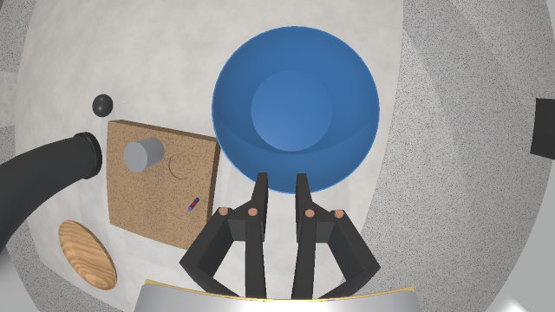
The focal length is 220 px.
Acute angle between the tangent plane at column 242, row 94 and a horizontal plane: 57 degrees
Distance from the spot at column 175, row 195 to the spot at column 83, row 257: 40.5 cm
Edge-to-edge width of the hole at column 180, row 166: 3.8 cm
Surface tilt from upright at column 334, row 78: 33 degrees
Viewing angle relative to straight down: 11 degrees
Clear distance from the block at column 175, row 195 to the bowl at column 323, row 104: 2.5 cm
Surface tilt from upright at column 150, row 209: 90 degrees
